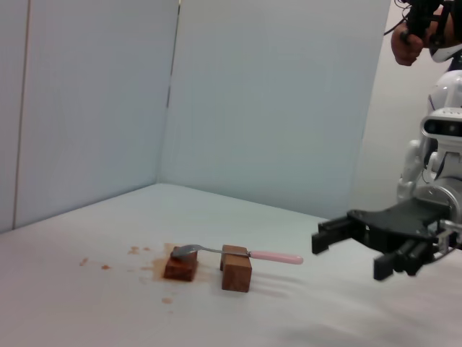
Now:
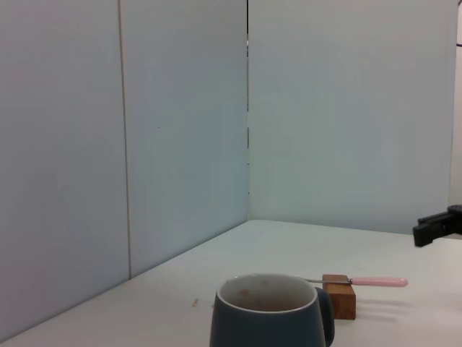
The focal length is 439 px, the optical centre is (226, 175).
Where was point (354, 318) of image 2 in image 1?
[247, 291]
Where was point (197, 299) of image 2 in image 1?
[86, 258]
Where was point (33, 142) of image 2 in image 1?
out of view
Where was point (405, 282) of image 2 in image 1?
[301, 260]
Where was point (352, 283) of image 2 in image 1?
[251, 255]
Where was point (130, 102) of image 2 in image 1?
[37, 30]
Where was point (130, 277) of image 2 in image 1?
[14, 227]
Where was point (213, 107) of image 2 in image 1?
[134, 57]
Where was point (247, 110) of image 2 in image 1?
[171, 69]
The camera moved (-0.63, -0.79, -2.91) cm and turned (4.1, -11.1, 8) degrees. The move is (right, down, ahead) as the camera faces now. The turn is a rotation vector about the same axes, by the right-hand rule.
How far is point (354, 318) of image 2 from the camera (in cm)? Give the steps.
Same point in image 1: (247, 291)
Lens distortion: small
Without the rotation = (247, 291) rotated by (-4.1, 11.1, -8) degrees = (355, 319)
Shift in x = 355 − 354 = 1 px, too small to triangulate
Depth ≈ 48.8 cm
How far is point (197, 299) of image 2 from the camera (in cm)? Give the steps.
Same point in image 1: (86, 258)
Lens distortion: small
Without the rotation = (86, 258) rotated by (-4.1, 11.1, -8) degrees = (188, 300)
Shift in x = 188 − 197 = -9 px, too small to triangulate
Depth ≈ 55.3 cm
